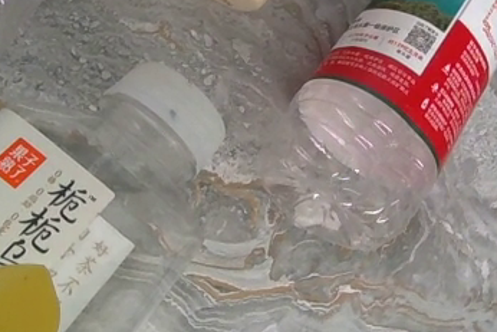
- Relative to the white-labelled bottle seen at column 369, row 131, is steering to the left a move away from or toward it?
= away from
- If the robot turns its camera a little to the left, does the white-labelled bottle seen at column 369, row 131 move toward the middle of the view?
= no
